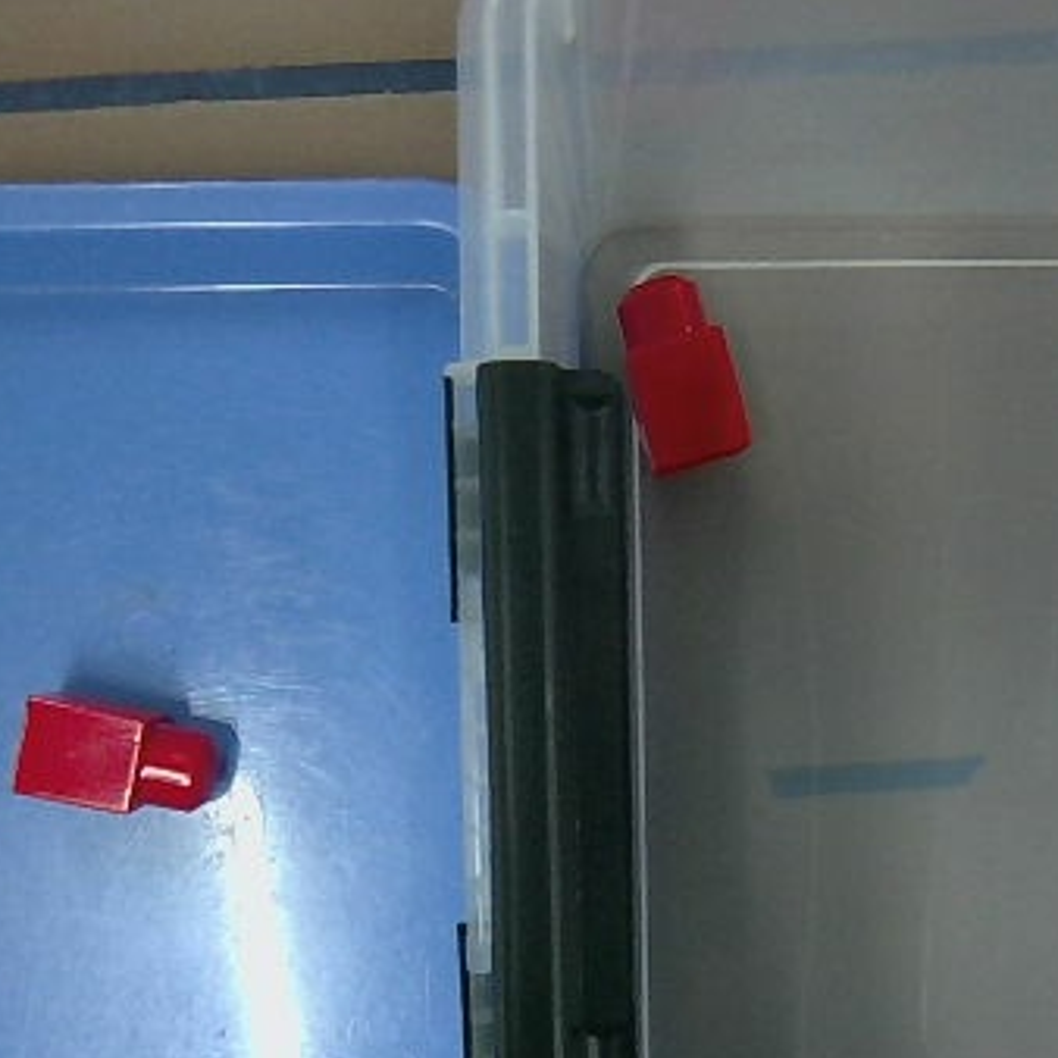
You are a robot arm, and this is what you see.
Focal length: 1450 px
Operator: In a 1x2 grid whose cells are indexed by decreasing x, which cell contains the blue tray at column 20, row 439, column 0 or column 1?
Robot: column 1
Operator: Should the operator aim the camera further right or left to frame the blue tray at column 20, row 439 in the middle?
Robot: left
